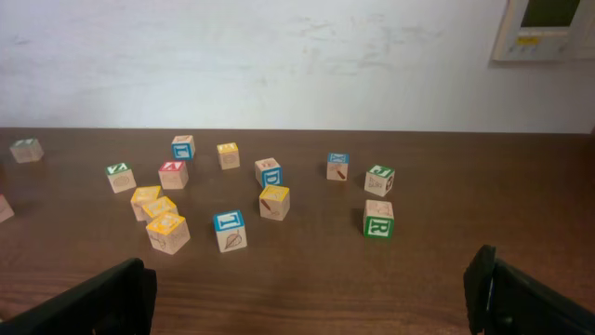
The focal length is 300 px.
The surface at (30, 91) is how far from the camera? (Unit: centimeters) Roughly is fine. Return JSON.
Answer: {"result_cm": 61}
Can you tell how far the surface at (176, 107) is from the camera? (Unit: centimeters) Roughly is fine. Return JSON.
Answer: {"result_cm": 62}
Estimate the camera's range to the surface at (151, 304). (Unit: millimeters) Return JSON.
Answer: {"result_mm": 92}
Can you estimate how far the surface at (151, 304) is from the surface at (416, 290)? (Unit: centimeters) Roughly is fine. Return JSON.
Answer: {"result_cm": 26}
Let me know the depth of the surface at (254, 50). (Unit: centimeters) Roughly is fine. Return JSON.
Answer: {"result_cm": 56}
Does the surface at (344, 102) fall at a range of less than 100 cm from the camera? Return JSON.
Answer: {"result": true}
